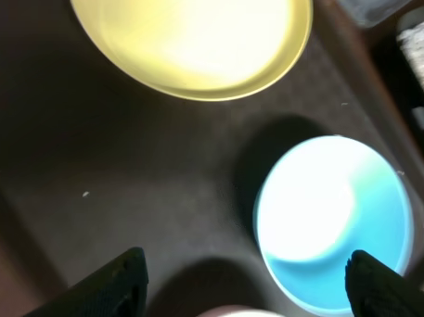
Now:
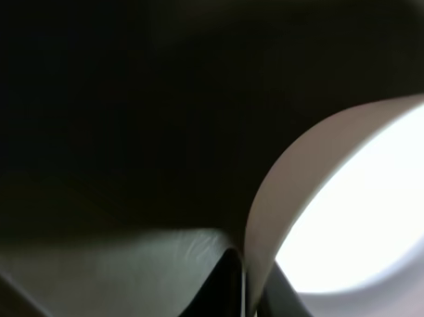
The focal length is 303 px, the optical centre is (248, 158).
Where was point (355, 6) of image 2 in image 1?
[246, 171]
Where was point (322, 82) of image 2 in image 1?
[238, 205]
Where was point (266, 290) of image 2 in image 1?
on the gripper
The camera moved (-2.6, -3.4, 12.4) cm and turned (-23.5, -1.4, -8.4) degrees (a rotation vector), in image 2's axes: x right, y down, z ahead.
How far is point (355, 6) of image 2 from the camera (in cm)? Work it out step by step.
In image 1: (246, 171)
Lens distortion: small
With the camera's turn undone = (246, 171) rotated by (23.5, 1.4, 8.4) degrees = (261, 42)
Parallax in x = 261 - 355 = -94 px
Pixels from centre = 261 - 248 = 13 px
Depth = (focal length · move right - pixels from centre · move ahead) / parallax = (303 · (-2.6) - 13 · 12.4) / (-94) = (-787.8 - 161.2) / (-94) = -949 / (-94) = 10.1 cm
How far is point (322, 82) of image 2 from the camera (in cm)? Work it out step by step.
In image 1: (238, 205)
Lens distortion: small
With the camera's turn undone = (238, 205) rotated by (23.5, 1.4, 8.4) degrees = (248, 78)
Parallax in x = 248 - 322 = -74 px
Pixels from centre = 248 - 248 = 0 px
Depth = (focal length · move right - pixels from centre · move ahead) / parallax = (303 · (-2.6) - 0 · 12.4) / (-74) = (-787.8 - 0) / (-74) = -787.8 / (-74) = 10.6 cm
